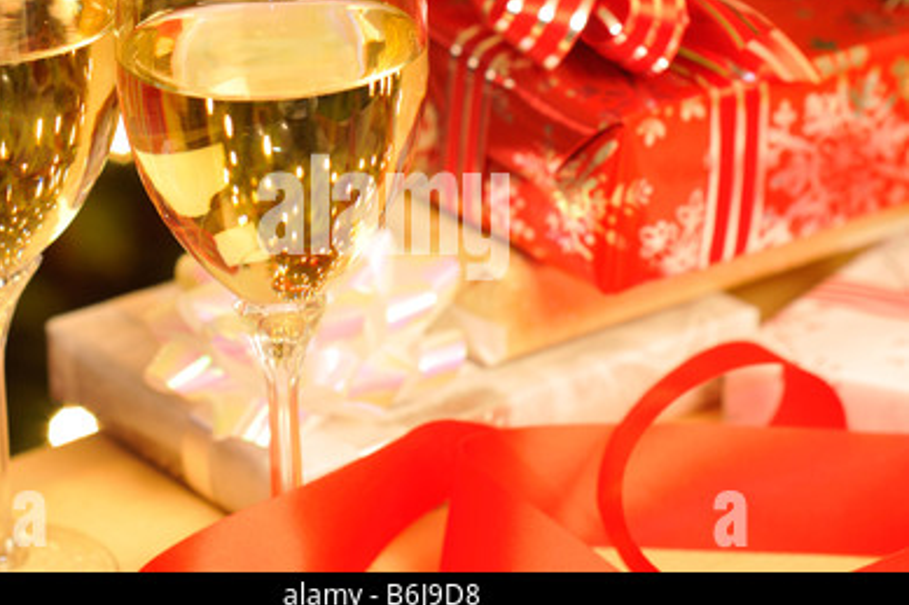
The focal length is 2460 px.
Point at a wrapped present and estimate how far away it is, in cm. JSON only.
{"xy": [349, 367], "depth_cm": 69.1}
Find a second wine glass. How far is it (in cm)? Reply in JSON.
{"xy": [272, 103], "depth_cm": 56.4}
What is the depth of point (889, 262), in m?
0.779
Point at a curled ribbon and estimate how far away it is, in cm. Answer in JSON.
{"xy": [337, 353], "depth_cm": 69.3}
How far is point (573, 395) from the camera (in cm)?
72.6
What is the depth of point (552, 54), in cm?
72.3
